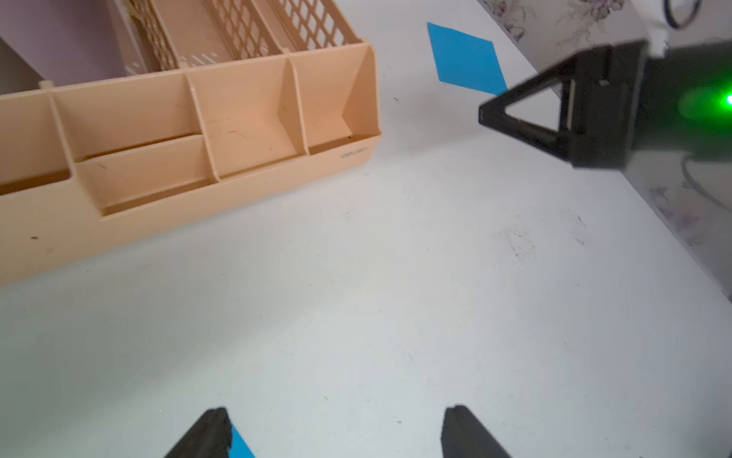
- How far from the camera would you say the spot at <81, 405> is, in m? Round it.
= 0.21
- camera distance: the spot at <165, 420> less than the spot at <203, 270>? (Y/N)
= Y
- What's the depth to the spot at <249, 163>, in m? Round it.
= 0.29
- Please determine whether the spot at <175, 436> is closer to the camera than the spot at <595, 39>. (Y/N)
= Y
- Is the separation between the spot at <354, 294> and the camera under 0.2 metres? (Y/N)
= N
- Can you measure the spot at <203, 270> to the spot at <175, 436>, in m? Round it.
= 0.11
